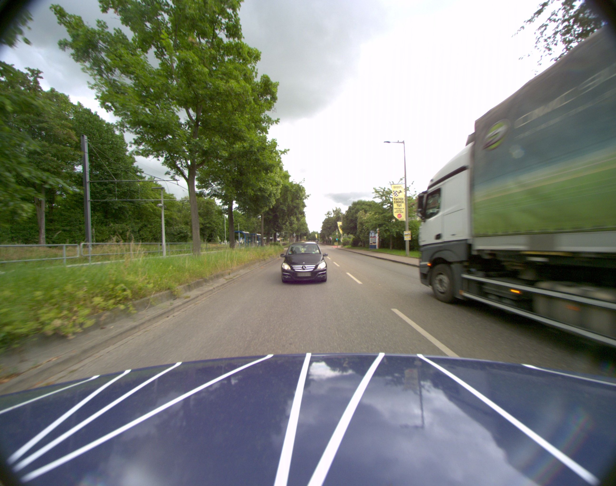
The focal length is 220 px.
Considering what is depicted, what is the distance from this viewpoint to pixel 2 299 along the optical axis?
2.83 m

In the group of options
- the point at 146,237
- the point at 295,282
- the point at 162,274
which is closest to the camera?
the point at 162,274

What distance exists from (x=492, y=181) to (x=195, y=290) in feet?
25.8

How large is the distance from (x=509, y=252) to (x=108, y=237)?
31.3 metres

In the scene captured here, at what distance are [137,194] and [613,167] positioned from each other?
32208 mm

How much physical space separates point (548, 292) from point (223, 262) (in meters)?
10.4

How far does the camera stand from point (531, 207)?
10.4 feet

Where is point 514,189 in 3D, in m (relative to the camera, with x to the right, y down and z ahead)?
(3.34, -0.91, 3.52)

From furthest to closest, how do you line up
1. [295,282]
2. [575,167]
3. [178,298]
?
[295,282] → [178,298] → [575,167]

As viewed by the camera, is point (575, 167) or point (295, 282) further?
point (295, 282)

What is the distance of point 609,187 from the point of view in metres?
2.33

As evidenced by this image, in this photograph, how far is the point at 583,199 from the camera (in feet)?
8.31

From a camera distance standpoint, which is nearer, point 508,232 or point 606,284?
point 606,284

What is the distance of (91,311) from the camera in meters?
3.84

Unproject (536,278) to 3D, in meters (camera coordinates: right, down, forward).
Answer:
(4.26, 0.61, 4.05)

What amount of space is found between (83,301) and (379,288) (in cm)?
750

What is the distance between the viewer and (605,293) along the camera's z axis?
2456 mm

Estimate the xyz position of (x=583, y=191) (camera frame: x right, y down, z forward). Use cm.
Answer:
(321, -63, 253)

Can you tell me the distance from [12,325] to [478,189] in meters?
7.47

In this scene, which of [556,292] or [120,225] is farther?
[120,225]

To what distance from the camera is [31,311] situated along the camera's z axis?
286 centimetres

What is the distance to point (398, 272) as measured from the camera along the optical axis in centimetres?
1206

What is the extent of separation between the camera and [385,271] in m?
12.1
